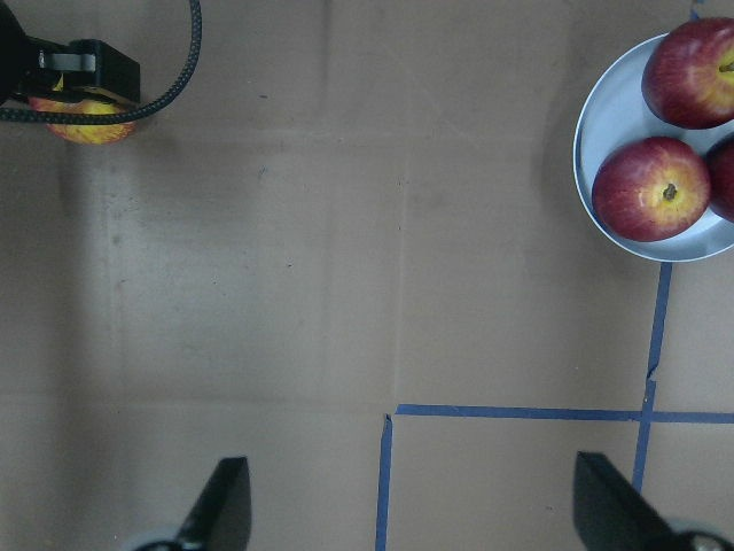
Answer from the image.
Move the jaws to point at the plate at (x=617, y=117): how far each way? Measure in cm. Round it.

right by 19 centimetres; up by 16 centimetres

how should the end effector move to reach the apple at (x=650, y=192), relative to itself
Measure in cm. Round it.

right by 19 centimetres; up by 10 centimetres; forward by 24 centimetres

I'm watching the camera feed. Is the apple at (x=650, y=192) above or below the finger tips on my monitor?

above

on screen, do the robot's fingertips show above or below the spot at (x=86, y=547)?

above

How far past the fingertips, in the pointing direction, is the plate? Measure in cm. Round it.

about 29 centimetres

